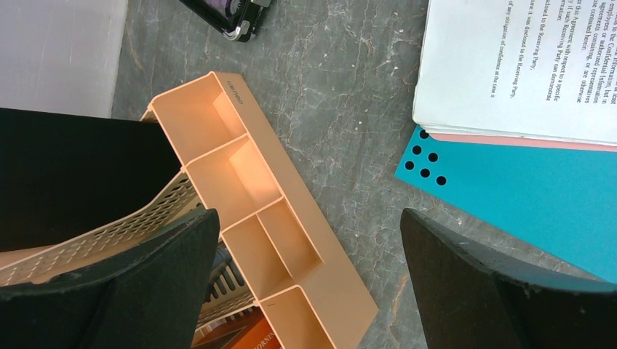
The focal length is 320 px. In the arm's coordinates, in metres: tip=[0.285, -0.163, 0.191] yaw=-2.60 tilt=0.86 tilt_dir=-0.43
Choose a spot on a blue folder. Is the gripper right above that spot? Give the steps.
Blue folder: pixel (540, 190)
Where the gripper would land: (408, 164)
Error right in the picture ≈ 0.100 m
Error up in the picture ≈ -0.011 m
Picture right, in the arm's axes = (cos(yaw), sin(yaw)) = (cos(-2.60), sin(-2.60)) = (-0.857, -0.516)
Picture up, in the arm's axes = (-sin(yaw), cos(yaw)) = (0.516, -0.857)
Move = error right × picture right + error up × picture up = 0.100 × (-0.857, -0.516) + (-0.011) × (0.516, -0.857) = (-0.091, -0.042) m
Goal = tip + move = (0.285, -0.163) + (-0.091, -0.042) = (0.194, -0.205) m
Distance to move = √((-0.091)² + (-0.042)²) = 0.100 m
Lined up (within 0.02 m)? 0.100 ≥ 0.02, so no
